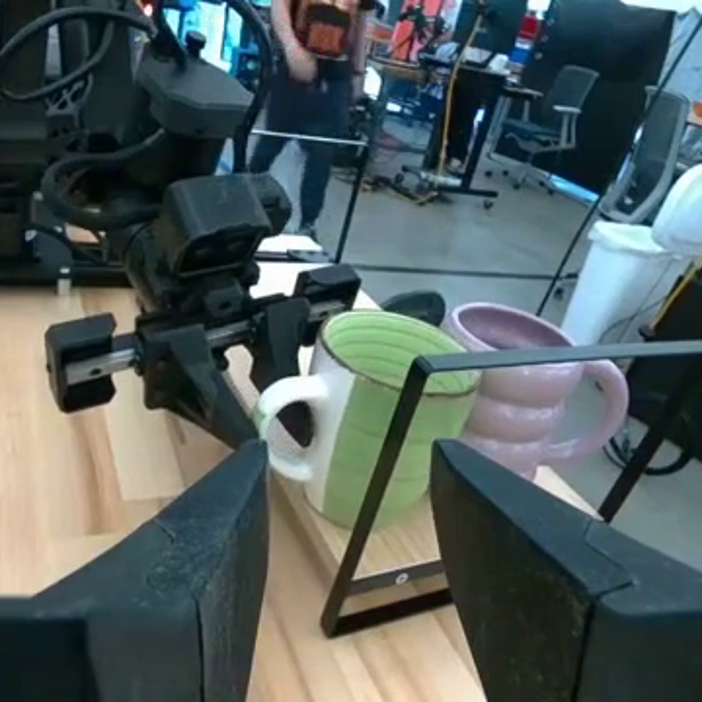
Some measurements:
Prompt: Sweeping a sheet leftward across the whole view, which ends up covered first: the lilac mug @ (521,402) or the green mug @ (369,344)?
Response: the lilac mug

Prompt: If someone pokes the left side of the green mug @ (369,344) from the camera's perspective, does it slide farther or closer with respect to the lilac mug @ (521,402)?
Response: closer

